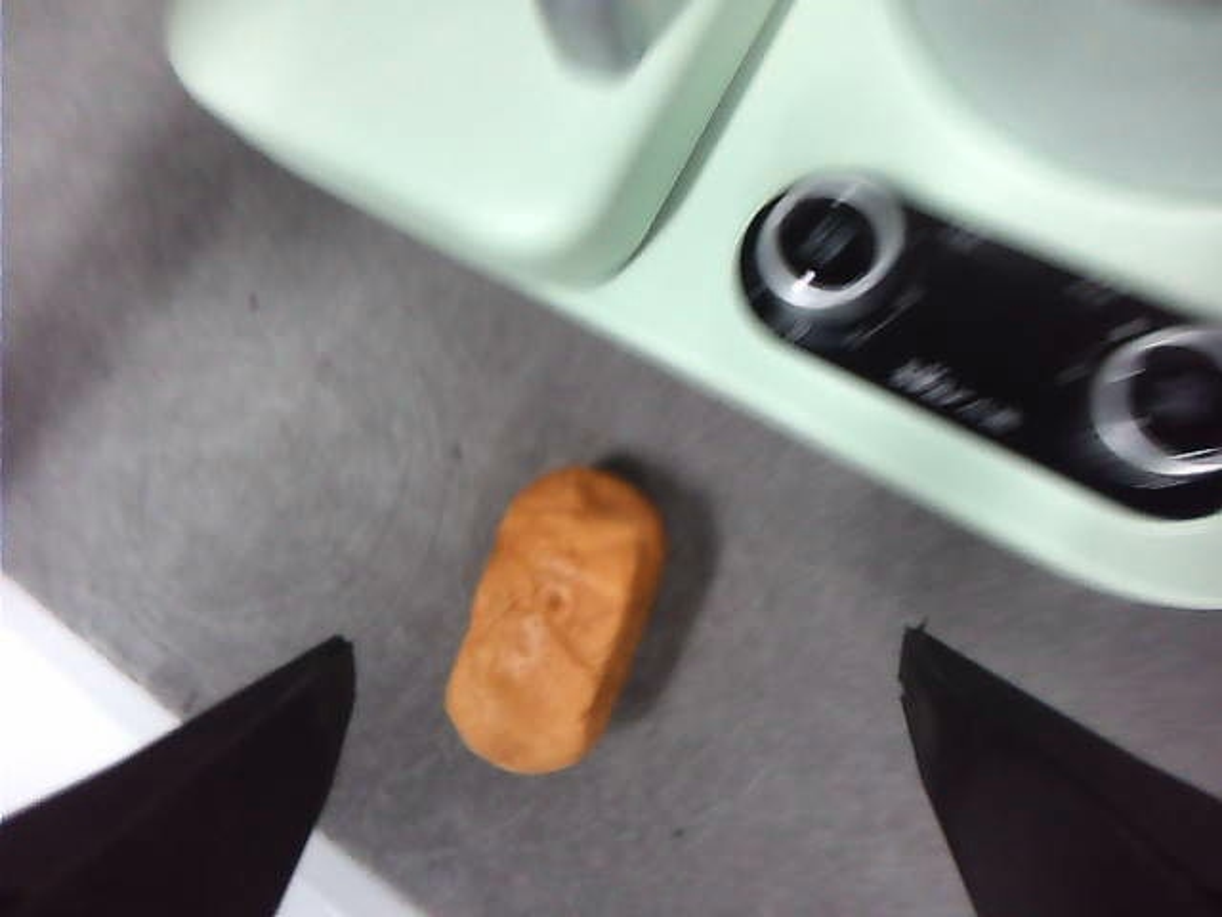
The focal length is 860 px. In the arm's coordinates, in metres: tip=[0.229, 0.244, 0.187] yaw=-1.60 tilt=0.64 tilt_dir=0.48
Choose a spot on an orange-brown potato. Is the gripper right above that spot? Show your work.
Orange-brown potato: at (566, 591)
Spot straight below the gripper: (796, 634)
Gap right in the picture ≈ -0.058 m
Gap up in the picture ≈ 0.012 m
Picture right, in the arm's axes = (cos(yaw), sin(yaw)) = (cos(-1.60), sin(-1.60)) = (-0.029, -1.000)
Picture up, in the arm's axes = (-sin(yaw), cos(yaw)) = (1.000, -0.029)
Move = gap right × picture right + gap up × picture up = -0.058 × (-0.029, -1.000) + 0.012 × (1.000, -0.029) = (0.014, 0.058) m
Target = tip + move = (0.229, 0.244) + (0.014, 0.058) = (0.243, 0.302) m
Distance to move = √(0.014² + 0.058²) = 0.060 m
Lined up (within 0.02 m)? 0.060 ≥ 0.02, so no
